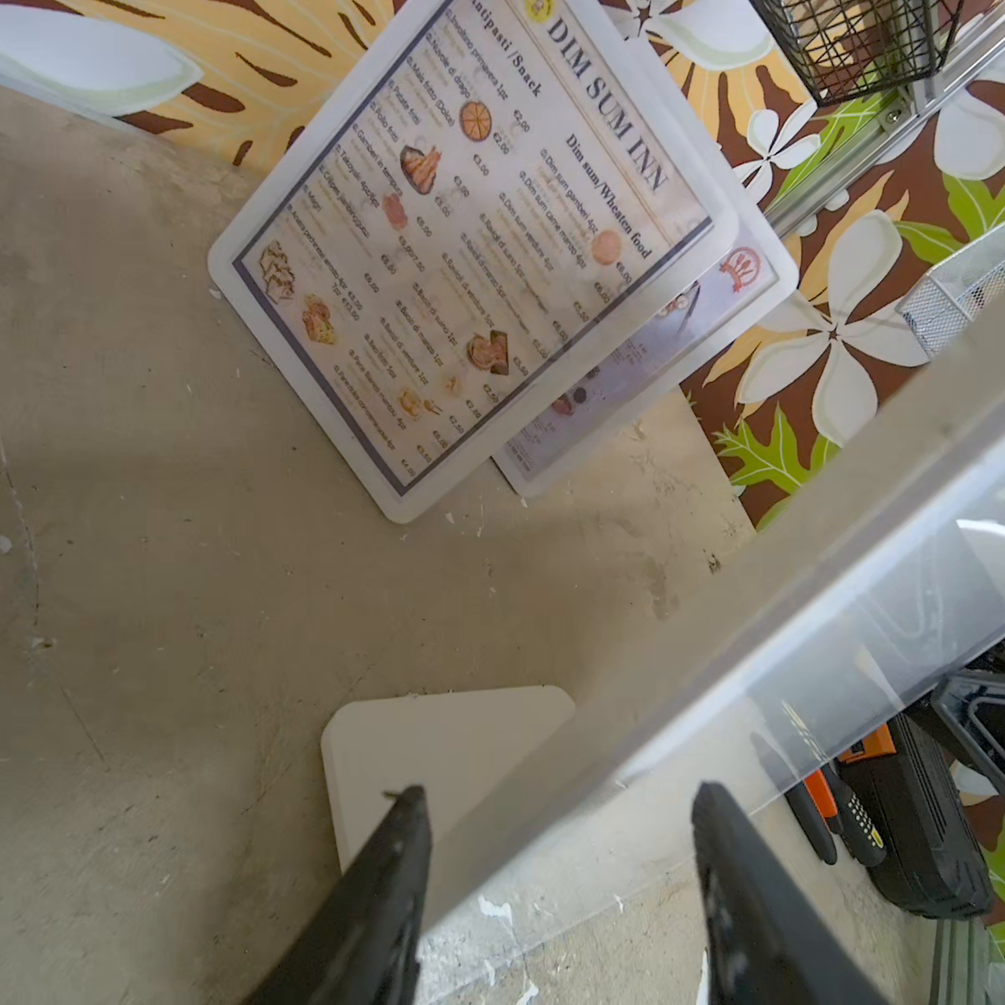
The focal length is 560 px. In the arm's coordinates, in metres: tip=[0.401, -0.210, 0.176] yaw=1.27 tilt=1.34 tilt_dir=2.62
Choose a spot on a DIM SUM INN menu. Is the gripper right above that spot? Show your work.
DIM SUM INN menu: pixel (467, 252)
Going straight down, the gripper lands at: (224, 947)
Offset right in the picture ≈ -0.030 m, ignoring height (the point only appears right of the landing spot because of the viewpoint)
Offset up in the picture ≈ 0.232 m
Picture right, in the arm's axes = (cos(yaw), sin(yaw)) = (cos(1.27), sin(1.27)) = (0.296, 0.955)
Picture up, in the arm's axes = (-sin(yaw), cos(yaw)) = (-0.955, 0.296)
Move = offset right · picture right + offset up · picture up = -0.030 · (0.296, 0.955) + 0.232 · (-0.955, 0.296) = (-0.230, 0.040) m
Goal = tip + move = (0.401, -0.210) + (-0.230, 0.040) = (0.171, -0.170) m
Length of the move = √((-0.230)² + 0.040²) = 0.233 m
Lined up (within 0.02 m)? 0.233 ≥ 0.02, so no
